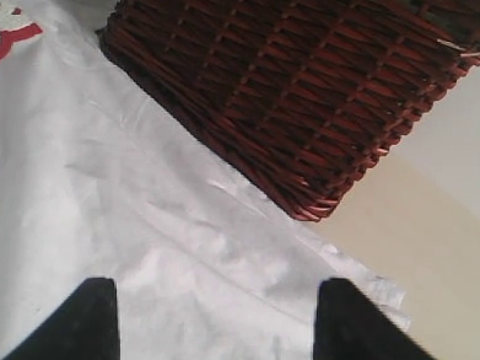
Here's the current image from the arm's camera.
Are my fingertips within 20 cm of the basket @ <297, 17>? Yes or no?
No.
